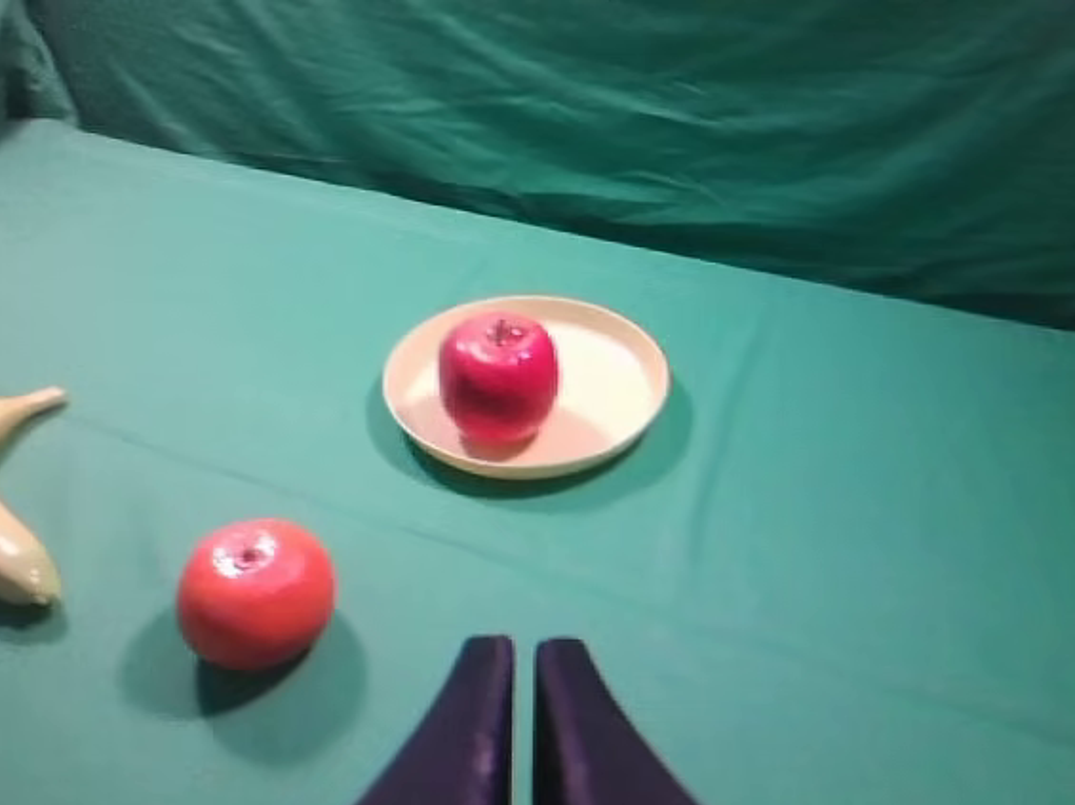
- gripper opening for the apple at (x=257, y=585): 7.2 cm
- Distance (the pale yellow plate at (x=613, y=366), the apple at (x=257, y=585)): 30.5 cm
